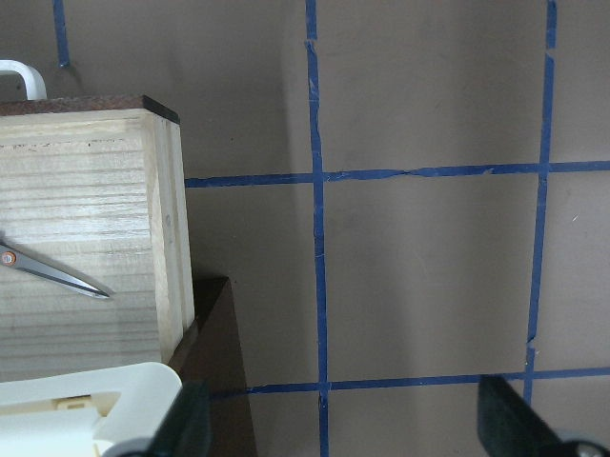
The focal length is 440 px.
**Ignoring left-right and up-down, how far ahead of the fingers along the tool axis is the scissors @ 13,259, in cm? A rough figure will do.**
Around 19cm.

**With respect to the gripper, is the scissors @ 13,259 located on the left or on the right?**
Left.

